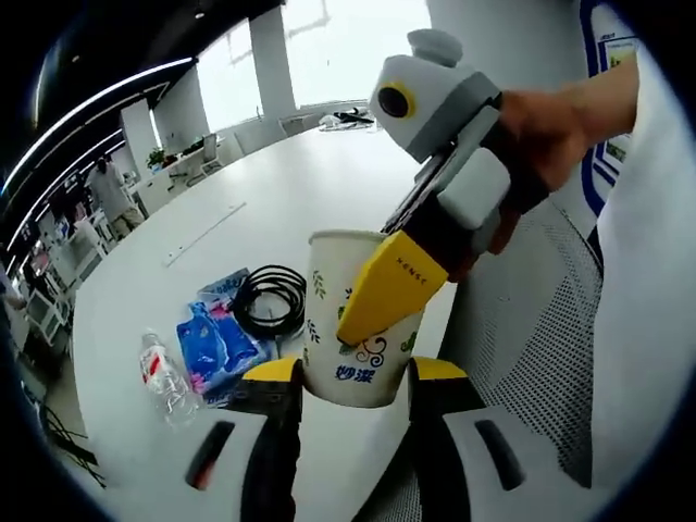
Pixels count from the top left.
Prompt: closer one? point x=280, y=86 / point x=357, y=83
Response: Should be point x=357, y=83.

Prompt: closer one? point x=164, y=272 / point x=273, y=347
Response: Should be point x=273, y=347.

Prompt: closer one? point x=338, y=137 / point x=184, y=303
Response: Should be point x=184, y=303.

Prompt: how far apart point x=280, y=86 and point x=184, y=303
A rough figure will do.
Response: About 3204 mm, straight-line.

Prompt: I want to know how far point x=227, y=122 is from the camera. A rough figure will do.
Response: Close to 3146 mm.

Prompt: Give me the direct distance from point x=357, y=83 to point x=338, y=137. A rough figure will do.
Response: It's about 1572 mm.

